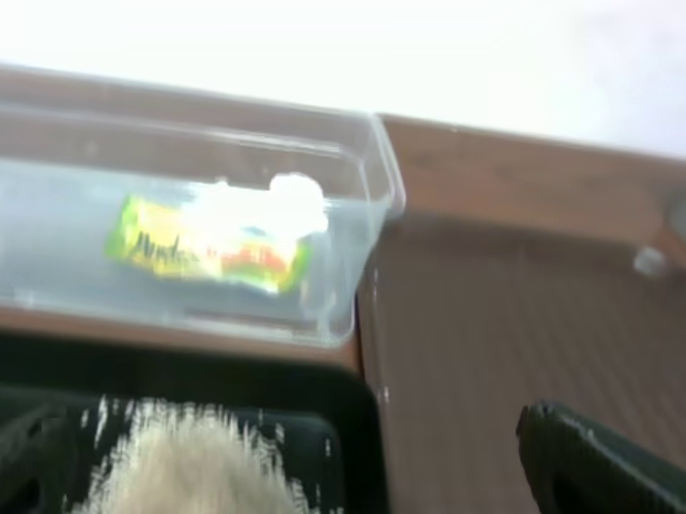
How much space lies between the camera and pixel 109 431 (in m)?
0.25

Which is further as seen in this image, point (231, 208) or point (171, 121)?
point (171, 121)

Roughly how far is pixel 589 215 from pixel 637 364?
19.4cm

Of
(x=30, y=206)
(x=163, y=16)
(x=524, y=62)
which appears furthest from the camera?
(x=524, y=62)

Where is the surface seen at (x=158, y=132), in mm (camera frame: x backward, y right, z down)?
(-372, -142, -96)

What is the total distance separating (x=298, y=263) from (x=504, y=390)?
0.15 m

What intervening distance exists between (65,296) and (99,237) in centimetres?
6.0

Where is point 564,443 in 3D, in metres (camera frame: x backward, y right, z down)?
(-0.082, 0.034, 0.029)

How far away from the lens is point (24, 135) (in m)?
0.36

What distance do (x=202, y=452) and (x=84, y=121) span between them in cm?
26.7

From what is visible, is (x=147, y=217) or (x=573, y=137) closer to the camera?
(x=147, y=217)

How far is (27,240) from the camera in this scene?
270 mm

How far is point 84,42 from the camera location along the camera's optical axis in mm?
527

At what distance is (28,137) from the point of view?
36.5 cm

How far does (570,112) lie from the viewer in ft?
2.07

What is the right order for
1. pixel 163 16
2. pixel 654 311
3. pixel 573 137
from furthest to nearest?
pixel 573 137 > pixel 163 16 > pixel 654 311

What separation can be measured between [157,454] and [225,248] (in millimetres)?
113

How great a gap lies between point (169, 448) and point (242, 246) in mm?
112

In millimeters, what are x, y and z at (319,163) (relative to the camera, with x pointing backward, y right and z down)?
(-379, -18, -71)

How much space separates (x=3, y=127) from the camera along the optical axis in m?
0.36

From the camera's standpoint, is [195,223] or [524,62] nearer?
[195,223]

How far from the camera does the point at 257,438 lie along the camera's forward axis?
263 millimetres

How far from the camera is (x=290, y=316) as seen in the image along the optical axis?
321 mm
